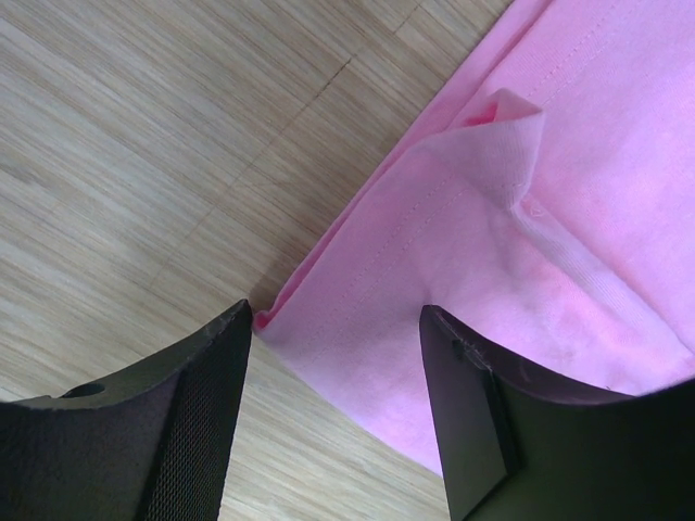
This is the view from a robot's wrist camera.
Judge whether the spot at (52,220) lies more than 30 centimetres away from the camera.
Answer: Nope.
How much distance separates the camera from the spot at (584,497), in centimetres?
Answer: 5.8 centimetres.
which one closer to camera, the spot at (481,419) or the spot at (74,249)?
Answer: The spot at (481,419).
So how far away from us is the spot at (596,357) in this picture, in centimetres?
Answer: 16.0 centimetres.
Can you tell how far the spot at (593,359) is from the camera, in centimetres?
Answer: 16.1 centimetres.
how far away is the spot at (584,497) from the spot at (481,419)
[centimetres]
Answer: 3.1 centimetres.
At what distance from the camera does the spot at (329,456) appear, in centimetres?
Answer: 17.6 centimetres.
